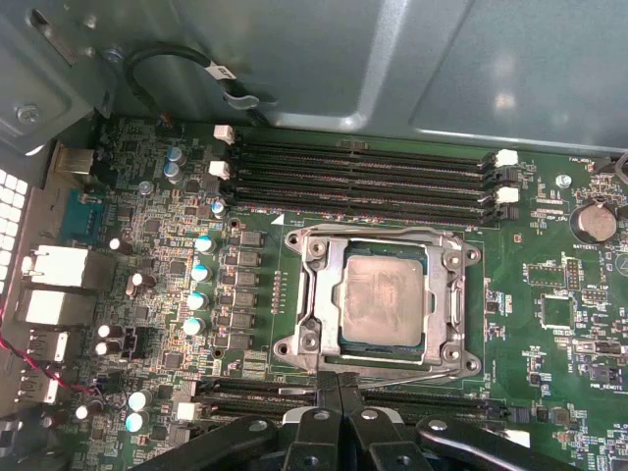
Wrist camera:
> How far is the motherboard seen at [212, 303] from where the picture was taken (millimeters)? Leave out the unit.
196
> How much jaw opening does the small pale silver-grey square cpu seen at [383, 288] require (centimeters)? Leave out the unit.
4.0
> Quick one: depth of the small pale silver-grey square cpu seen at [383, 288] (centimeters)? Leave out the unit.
19.2
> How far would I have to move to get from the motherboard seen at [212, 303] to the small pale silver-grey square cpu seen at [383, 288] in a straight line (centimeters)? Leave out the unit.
8.6
